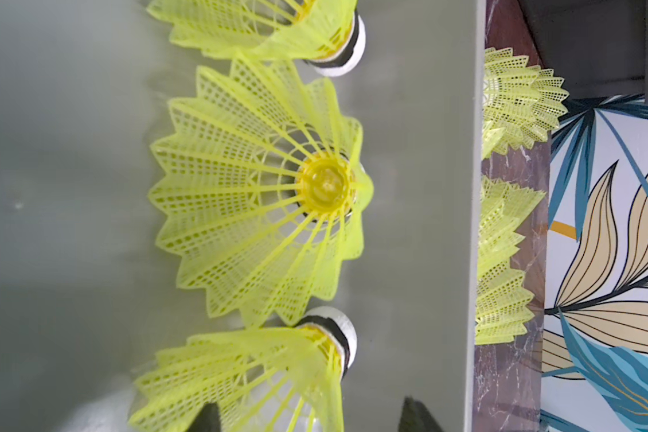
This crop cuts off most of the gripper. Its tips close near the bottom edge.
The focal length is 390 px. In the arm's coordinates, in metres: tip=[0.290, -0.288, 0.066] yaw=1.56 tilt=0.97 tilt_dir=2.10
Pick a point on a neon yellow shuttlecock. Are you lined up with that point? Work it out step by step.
Neon yellow shuttlecock: at (223, 156)
Where the gripper would land if lowered vertically: (200, 364)
Gap right in the image ~ -0.001 m
Gap up in the image ~ 0.061 m
Image right, in the arm's axes = (cos(yaw), sin(yaw)) = (cos(1.56), sin(1.56)) = (0.011, 1.000)
Image up, in the arm's axes = (-sin(yaw), cos(yaw)) = (-1.000, 0.011)
Move = gap right * image right + gap up * image up = -0.001 * (0.011, 1.000) + 0.061 * (-1.000, 0.011) = (-0.061, 0.000) m
Target = tip + move = (0.290, -0.288) + (-0.061, 0.000) = (0.229, -0.288) m
Length of the move = sqrt((-0.061)**2 + 0.000**2) = 0.061 m
Lined up (within 0.02 m)? 0.061 >= 0.02, so no
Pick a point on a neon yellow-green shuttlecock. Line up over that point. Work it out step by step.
Neon yellow-green shuttlecock: at (506, 310)
Where the gripper would land if lowered vertically: (200, 364)
Gap right in the image ~ 0.166 m
Gap up in the image ~ -0.013 m (measured parallel to the ground, though from here the point appears above the landing spot)
Image right, in the arm's axes = (cos(yaw), sin(yaw)) = (cos(1.56), sin(1.56)) = (0.011, 1.000)
Image up, in the arm's axes = (-sin(yaw), cos(yaw)) = (-1.000, 0.011)
Move = gap right * image right + gap up * image up = 0.166 * (0.011, 1.000) + (-0.013) * (-1.000, 0.011) = (0.015, 0.166) m
Target = tip + move = (0.290, -0.288) + (0.015, 0.166) = (0.305, -0.122) m
Length of the move = sqrt(0.015**2 + 0.166**2) = 0.167 m
Lined up already (within 0.02 m)? 0.167 >= 0.02, so no
